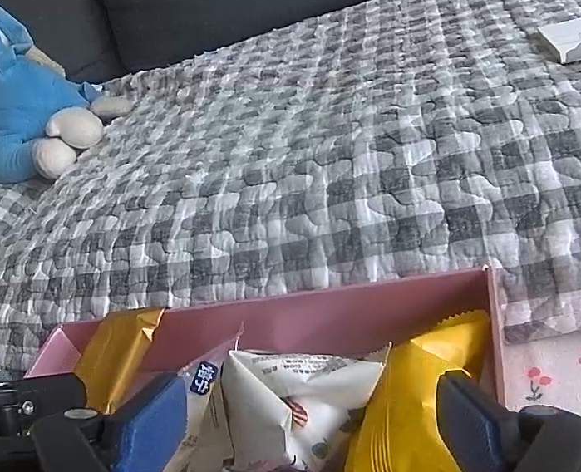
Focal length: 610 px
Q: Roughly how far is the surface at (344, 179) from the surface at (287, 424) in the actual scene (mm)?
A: Somewhere around 176mm.
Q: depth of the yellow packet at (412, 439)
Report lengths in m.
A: Somewhere near 0.194m.
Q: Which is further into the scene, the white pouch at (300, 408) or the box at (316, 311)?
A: The box is further.
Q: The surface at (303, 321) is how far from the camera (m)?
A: I'd estimate 0.306m.
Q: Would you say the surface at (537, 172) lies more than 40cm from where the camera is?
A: no
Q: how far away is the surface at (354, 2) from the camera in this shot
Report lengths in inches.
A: The surface at (354, 2) sits about 28.1in away.
